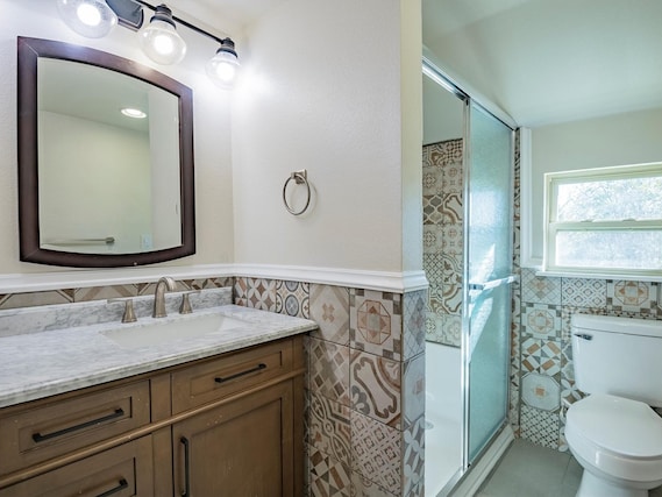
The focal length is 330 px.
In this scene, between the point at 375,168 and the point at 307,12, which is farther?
the point at 307,12

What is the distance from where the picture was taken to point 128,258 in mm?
1395

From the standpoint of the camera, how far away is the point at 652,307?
172cm

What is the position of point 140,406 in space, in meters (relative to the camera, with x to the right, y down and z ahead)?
(-0.49, 0.41, 0.89)

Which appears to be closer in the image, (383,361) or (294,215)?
(383,361)

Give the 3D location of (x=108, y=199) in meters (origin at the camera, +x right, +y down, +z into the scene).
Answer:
(-0.87, -0.19, 1.35)

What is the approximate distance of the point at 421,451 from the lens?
1.14 m

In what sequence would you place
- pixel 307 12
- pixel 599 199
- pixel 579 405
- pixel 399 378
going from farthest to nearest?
pixel 599 199 > pixel 579 405 > pixel 307 12 > pixel 399 378

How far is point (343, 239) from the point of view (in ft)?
3.98

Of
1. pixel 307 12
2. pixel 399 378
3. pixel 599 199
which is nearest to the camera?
pixel 399 378

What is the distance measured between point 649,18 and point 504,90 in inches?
23.9

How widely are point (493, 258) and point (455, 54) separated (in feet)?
3.72

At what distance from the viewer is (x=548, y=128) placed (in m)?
2.07

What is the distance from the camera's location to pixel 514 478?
176 centimetres

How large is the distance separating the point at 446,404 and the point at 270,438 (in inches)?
54.2

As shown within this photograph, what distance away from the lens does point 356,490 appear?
1.15 metres

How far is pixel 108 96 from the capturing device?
4.41ft

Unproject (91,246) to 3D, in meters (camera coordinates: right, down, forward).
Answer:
(-0.91, -0.01, 1.31)

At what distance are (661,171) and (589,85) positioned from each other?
0.65 metres

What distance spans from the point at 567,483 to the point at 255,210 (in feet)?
7.09

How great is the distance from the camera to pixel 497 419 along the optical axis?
2048 millimetres

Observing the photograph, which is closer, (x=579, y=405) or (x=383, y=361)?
(x=383, y=361)

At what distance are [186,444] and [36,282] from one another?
79cm
